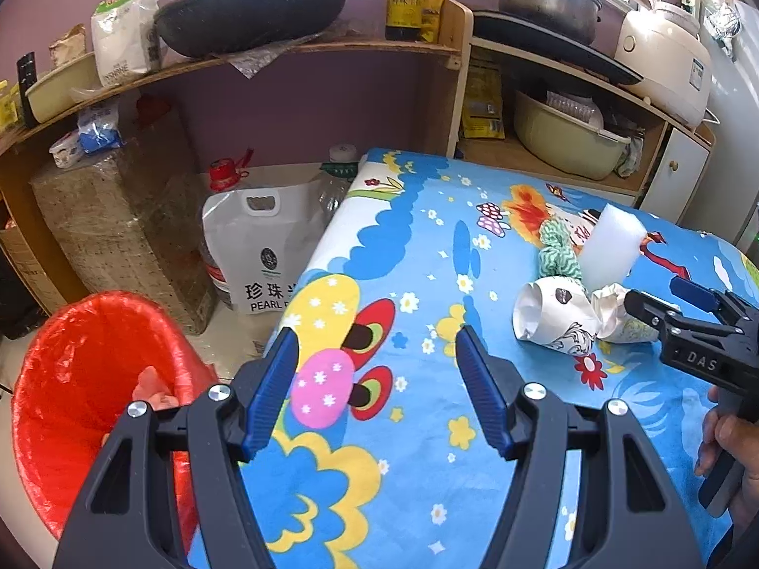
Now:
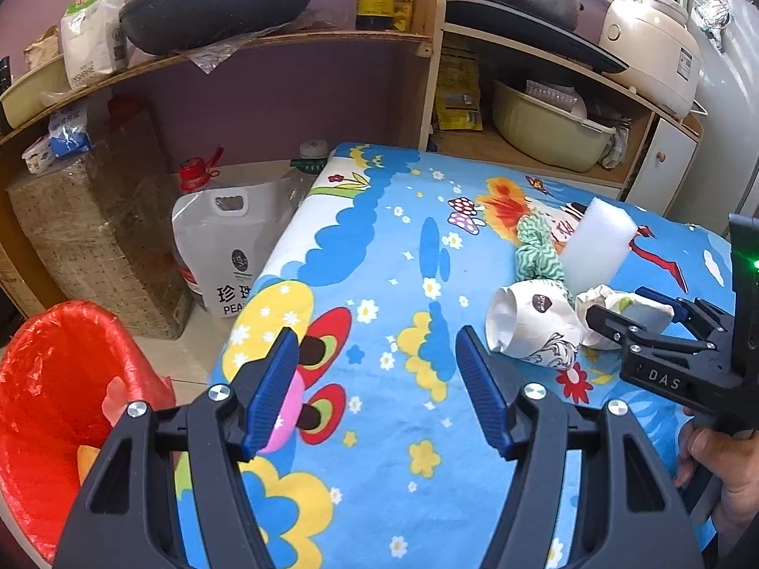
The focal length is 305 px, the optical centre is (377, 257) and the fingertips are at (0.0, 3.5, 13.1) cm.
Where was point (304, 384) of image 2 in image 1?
[354, 366]
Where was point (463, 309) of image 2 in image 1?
[493, 302]
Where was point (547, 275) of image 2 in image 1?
[566, 274]
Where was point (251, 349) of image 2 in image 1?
[304, 335]
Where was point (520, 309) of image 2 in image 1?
[545, 300]
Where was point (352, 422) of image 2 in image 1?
[398, 399]
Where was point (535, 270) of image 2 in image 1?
[556, 270]
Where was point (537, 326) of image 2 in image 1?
[559, 315]
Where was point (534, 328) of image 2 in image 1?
[556, 317]
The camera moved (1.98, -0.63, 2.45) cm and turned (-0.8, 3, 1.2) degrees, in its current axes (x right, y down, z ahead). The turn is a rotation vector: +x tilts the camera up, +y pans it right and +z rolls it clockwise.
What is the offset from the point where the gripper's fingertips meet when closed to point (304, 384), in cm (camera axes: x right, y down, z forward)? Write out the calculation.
Match in image 1: (354, 366)
Lens distortion: too large to triangulate
Depth ≈ 16.7 cm
Right of the camera ≈ -4.4 cm
Down from the camera ≈ 7.6 cm
Offset = (right, down, depth) − fingertips = (-4.4, 7.6, 16.7) − (0.0, 3.5, 13.1) = (-4.4, 4.1, 3.6) cm
Between the fingers? no
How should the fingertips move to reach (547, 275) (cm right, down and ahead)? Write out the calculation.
Match in image 1: (566, 274)
Lens distortion: too large to triangulate
Depth ≈ 21.6 cm
Right of the camera ≈ 13.6 cm
Down from the camera ≈ 1.5 cm
Offset = (right, down, depth) − fingertips = (13.6, 1.5, 21.6) − (0.0, 3.5, 13.1) = (13.6, -2.0, 8.5) cm
Between the fingers? no
